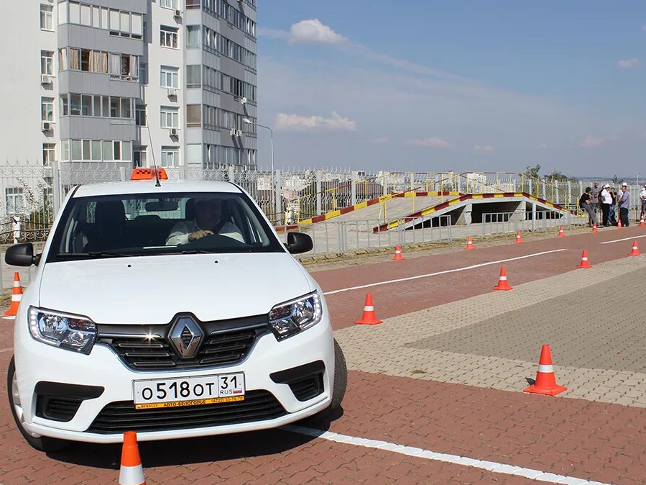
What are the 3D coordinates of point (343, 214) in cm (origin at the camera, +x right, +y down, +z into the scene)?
(80, -109, 3182)

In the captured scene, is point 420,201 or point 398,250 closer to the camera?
point 398,250

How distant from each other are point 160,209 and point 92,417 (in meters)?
2.24

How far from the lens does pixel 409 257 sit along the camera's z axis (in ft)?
71.5

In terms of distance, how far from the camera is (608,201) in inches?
1358

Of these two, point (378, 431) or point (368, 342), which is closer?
point (378, 431)

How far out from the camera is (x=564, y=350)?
8.66 meters

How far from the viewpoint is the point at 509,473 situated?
4.74 m

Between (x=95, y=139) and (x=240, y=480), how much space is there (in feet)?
161

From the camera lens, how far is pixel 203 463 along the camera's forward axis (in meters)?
5.01

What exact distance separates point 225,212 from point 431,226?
21.6 meters

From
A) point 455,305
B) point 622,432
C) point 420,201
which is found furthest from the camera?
point 420,201

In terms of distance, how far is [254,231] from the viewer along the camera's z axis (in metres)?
6.30

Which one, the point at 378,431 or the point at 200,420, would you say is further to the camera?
the point at 378,431

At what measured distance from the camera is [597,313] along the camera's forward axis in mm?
11288

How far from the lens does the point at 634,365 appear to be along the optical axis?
7.79 m

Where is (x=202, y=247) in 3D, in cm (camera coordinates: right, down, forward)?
(-88, 3, 592)

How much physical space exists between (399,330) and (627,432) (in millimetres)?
4716

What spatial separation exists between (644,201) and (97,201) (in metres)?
35.5

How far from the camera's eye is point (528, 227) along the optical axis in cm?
3172

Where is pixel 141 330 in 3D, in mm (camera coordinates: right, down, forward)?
(-1013, 491, 4509)

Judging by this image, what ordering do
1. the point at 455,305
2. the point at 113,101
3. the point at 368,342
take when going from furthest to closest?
the point at 113,101, the point at 455,305, the point at 368,342

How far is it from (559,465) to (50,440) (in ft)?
10.4
